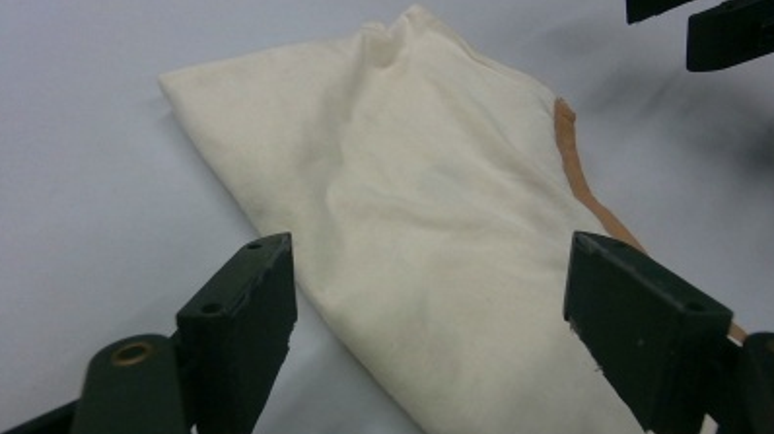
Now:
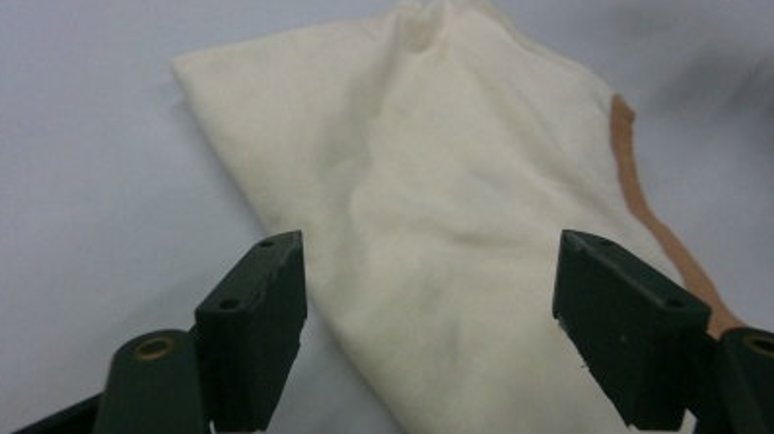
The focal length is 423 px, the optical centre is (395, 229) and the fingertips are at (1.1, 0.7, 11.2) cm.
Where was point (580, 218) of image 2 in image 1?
[531, 203]
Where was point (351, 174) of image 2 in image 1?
[326, 170]
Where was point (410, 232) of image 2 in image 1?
[382, 220]
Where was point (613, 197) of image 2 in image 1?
[560, 185]
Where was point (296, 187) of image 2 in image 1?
[277, 181]
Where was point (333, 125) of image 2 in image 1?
[309, 129]
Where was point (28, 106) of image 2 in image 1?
[25, 120]
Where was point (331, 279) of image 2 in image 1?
[312, 258]
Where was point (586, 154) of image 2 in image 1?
[535, 150]
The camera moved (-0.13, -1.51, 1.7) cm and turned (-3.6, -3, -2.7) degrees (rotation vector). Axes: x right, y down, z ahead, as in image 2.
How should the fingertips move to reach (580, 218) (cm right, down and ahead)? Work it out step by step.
Match in image 1: (531, 203)
Lens distortion: small
Corrected for the turn = (531, 203) rotated by (3.6, 3, 2.7) degrees = (558, 183)
Shift in y = 183 − 218 = -35 px
Pixels from centre = 183 − 229 = -46 px
Depth = (focal length × move down − pixels from centre × move ahead) / shift = (423 × (-1.51) − (-46) × 1.7) / (-35) = (-638.73 − (-78.2)) / (-35) = -560.53 / (-35) = 16.0 cm
Right of the camera = (x − centre x) × depth / focal length = (580 − 395) × 16.0 / 423 = 7.0 cm
Down from the camera = (y − centre y) × depth / focal length = (218 − 229) × 16.0 / 423 = -0.4 cm
Offset = (right, down, depth) − fingertips = (7.0, -0.4, 16.0) − (1.1, 0.7, 11.2) = (5.9, -1.1, 4.8) cm
Between the fingers? no
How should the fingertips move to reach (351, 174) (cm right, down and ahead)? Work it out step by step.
Match in image 1: (326, 170)
Lens distortion: small
Corrected for the turn = (326, 170) rotated by (3.6, 3, 2.7) degrees = (351, 140)
Shift in y = 140 − 174 = -34 px
Pixels from centre = 140 − 229 = -89 px
Depth = (focal length × move down − pixels from centre × move ahead) / shift = (423 × (-1.51) − (-89) × 1.7) / (-34) = (-638.73 − (-151.3)) / (-34) = -487.43 / (-34) = 14.3 cm
Right of the camera = (x − centre x) × depth / focal length = (351 − 395) × 14.3 / 423 = -1.5 cm
Down from the camera = (y − centre y) × depth / focal length = (174 − 229) × 14.3 / 423 = -1.9 cm
Offset = (right, down, depth) − fingertips = (-1.5, -1.9, 14.3) − (1.1, 0.7, 11.2) = (-2.6, -2.6, 3.1) cm
Between the fingers? no
